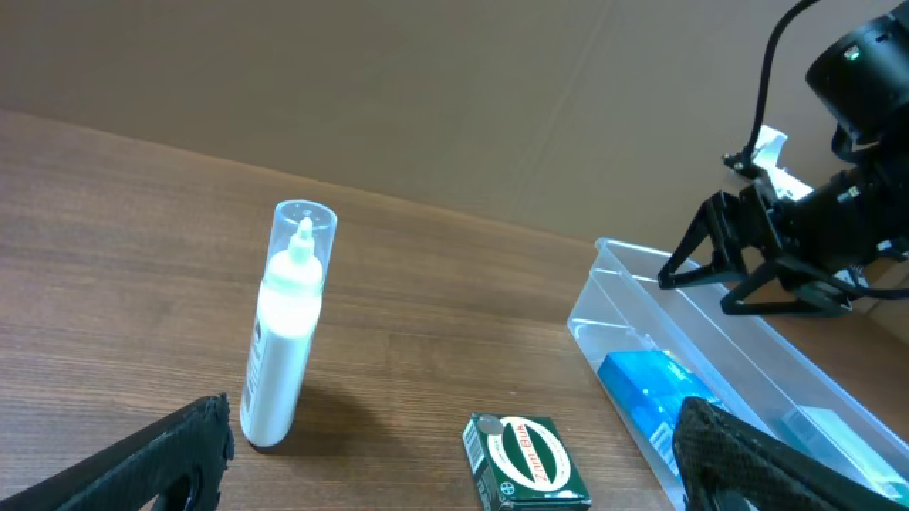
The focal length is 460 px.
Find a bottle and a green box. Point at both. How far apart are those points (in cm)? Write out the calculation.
Bottle: pixel (289, 307), depth ≈ 21.8 cm
Green box: pixel (519, 460), depth ≈ 28.1 cm
Difference in the image plane ≈ 15.5 cm
Depth difference = 28.1 - 21.8 = 6.3 cm
Straight-line distance = √(difference in the image plane² + depth difference²) = √(15.5² + 6.3²) = 16.7 cm
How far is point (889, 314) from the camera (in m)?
0.861
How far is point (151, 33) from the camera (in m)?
0.474
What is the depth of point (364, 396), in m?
0.318
